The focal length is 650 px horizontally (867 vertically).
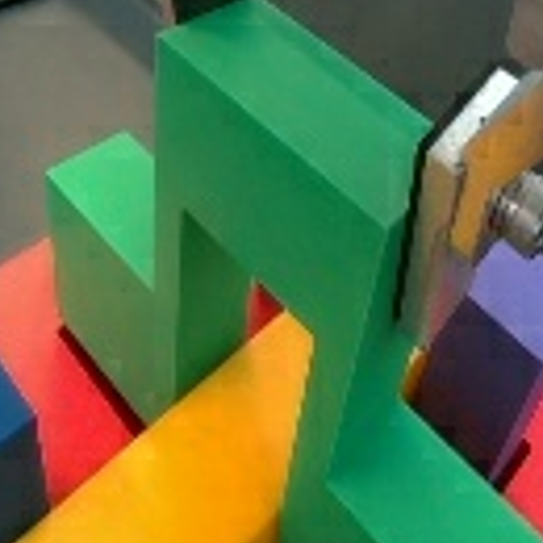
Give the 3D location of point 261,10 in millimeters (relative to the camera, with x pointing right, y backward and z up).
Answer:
(-2, -145, 43)

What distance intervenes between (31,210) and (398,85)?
19.7 cm

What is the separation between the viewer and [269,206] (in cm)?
12.2

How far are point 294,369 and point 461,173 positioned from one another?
0.294ft

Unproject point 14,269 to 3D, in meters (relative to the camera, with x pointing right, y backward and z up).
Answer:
(-0.093, -0.237, 0.000)

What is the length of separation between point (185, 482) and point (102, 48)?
317mm

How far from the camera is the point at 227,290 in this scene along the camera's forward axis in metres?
0.17

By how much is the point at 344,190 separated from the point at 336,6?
276mm

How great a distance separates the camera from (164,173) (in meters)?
0.15

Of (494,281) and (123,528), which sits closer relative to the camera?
(123,528)

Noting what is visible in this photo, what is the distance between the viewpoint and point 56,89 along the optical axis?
396 mm

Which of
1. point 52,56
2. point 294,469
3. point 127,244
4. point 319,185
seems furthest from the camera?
point 52,56

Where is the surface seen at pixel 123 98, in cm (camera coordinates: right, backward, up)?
(-8.9, -39.9, 7.8)

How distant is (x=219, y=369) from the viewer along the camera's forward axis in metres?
0.18

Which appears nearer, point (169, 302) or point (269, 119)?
point (269, 119)

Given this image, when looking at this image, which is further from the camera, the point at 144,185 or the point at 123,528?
the point at 144,185

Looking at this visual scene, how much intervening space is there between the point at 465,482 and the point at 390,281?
1.99 inches

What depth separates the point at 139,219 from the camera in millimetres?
182

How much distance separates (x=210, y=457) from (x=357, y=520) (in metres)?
0.04

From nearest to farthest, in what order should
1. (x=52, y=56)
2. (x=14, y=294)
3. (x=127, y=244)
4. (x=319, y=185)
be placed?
(x=319, y=185), (x=127, y=244), (x=14, y=294), (x=52, y=56)

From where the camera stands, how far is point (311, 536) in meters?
0.15

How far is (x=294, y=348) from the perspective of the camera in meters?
0.18

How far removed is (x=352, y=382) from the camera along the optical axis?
12.3 cm
